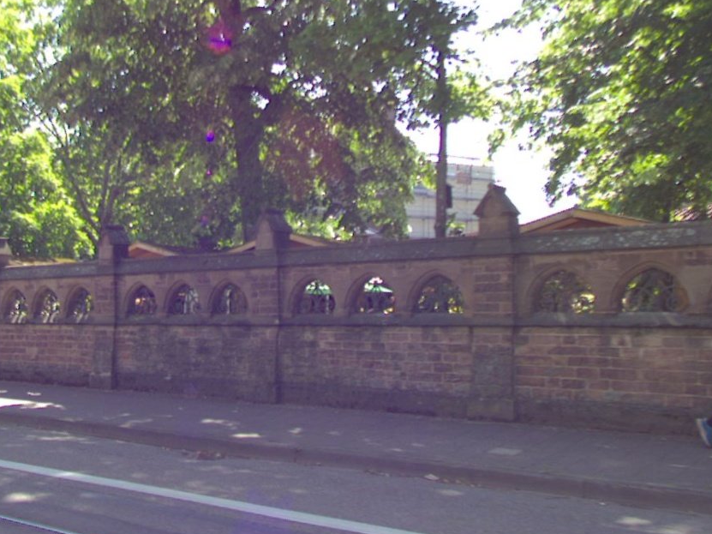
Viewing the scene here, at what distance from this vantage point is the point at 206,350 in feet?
43.9

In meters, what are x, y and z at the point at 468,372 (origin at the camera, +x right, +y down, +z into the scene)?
(1.37, 1.29, 11.19)

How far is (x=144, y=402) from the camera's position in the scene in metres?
13.4

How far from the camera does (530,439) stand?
394 inches

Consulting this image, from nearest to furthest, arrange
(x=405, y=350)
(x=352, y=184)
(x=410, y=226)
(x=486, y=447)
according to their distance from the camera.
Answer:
(x=486, y=447)
(x=405, y=350)
(x=352, y=184)
(x=410, y=226)

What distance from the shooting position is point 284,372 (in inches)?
495

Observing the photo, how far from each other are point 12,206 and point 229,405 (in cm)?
1097

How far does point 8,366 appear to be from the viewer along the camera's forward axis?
1598 centimetres

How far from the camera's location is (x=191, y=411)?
12647mm

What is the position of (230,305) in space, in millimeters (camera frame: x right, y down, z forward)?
(-1972, 590, 13395)

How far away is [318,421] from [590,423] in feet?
10.7

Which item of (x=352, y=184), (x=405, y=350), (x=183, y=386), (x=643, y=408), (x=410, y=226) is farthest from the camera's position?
(x=410, y=226)

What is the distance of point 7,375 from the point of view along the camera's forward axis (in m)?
15.9

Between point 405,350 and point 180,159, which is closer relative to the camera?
point 405,350

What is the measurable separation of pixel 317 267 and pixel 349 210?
569 centimetres

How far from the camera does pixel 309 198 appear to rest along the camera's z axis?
57.5 feet

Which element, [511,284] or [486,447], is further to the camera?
[511,284]

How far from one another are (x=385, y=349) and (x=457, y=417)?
1327 mm

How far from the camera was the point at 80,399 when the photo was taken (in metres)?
14.0

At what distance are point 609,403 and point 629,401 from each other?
197 millimetres

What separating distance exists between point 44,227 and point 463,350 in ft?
46.5

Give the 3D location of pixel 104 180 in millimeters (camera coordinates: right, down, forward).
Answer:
(-11864, -4046, 39503)

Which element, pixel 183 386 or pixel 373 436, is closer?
pixel 373 436
